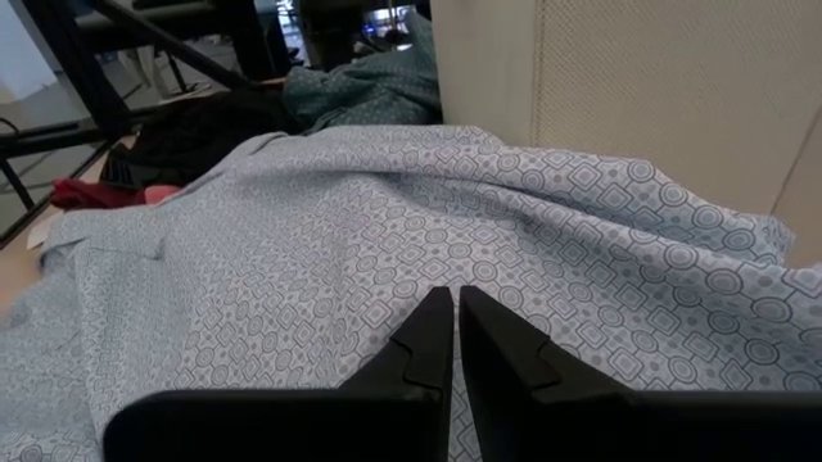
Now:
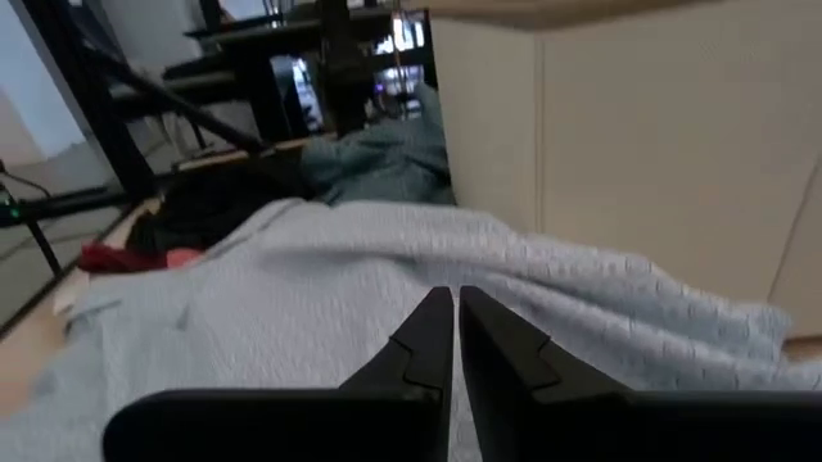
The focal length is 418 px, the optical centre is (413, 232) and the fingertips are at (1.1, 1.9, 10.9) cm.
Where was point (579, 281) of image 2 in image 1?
[576, 189]
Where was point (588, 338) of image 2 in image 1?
[584, 249]
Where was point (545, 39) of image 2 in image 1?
out of view
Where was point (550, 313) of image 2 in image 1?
[543, 223]
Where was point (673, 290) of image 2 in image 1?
[677, 196]
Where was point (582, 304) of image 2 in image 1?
[578, 214]
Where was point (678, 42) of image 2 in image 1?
out of view
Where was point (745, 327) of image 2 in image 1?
[751, 235]
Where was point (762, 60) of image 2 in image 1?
out of view
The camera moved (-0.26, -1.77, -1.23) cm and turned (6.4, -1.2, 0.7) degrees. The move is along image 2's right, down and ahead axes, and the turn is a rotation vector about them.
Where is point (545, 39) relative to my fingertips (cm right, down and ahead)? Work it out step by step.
Match in image 1: out of view, so can't triangulate
Depth ≈ 17.5 cm
Right of the camera = (x - centre x) · depth / focal length = (545 - 413) · 17.5 / 418 = 5.5 cm
Down from the camera = (y - centre y) · depth / focal length = (39 - 232) · 17.5 / 418 = -8.1 cm
From the fingertips = (right, down, depth) - fingertips = (5.5, -8.1, 17.5) - (1.1, 1.9, 10.9) = (4.4, -10.0, 6.6) cm
Between the fingers? no
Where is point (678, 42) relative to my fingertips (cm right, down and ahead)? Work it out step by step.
Match in image 1: out of view, so can't triangulate
Depth ≈ 17.7 cm
Right of the camera ≈ 11.4 cm
Down from the camera ≈ -8.1 cm
From the fingertips = (right, down, depth) - fingertips = (11.4, -8.1, 17.7) - (1.1, 1.9, 10.9) = (10.3, -10.0, 6.8) cm
Between the fingers? no
